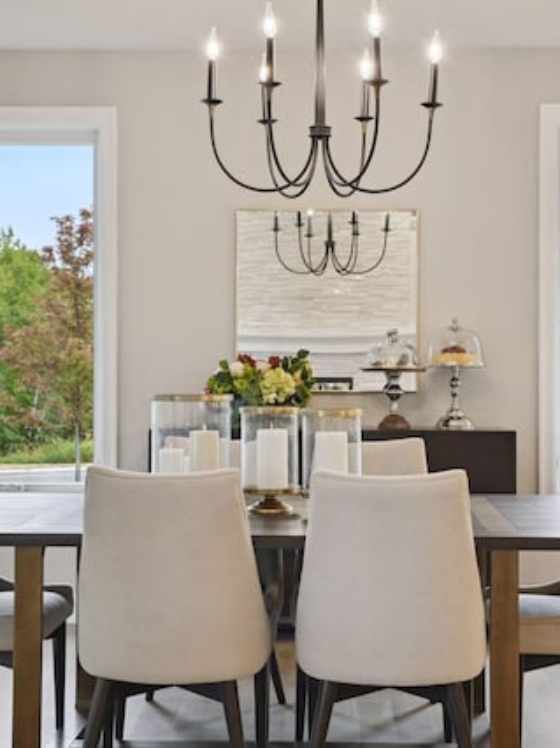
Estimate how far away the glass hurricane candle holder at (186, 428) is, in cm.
320.5
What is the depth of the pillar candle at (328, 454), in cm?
309.8
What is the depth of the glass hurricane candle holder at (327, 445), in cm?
311.3
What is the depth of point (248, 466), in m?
3.10
